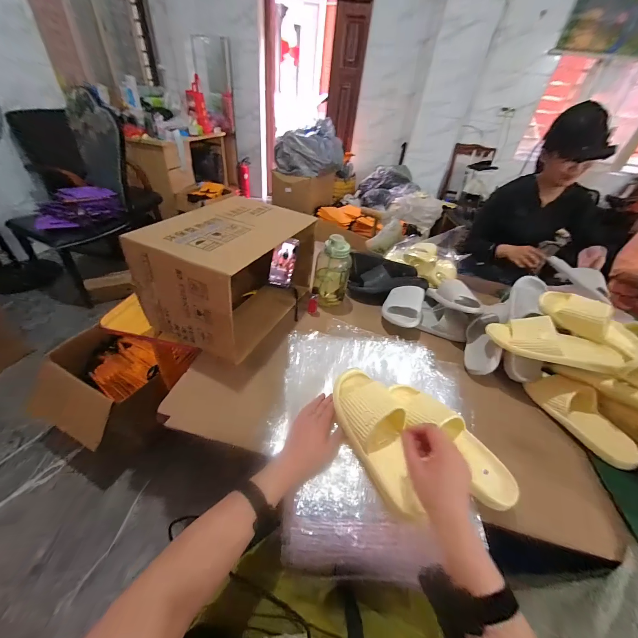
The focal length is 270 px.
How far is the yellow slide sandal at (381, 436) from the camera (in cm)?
48.4
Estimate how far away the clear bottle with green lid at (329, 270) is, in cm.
82.4
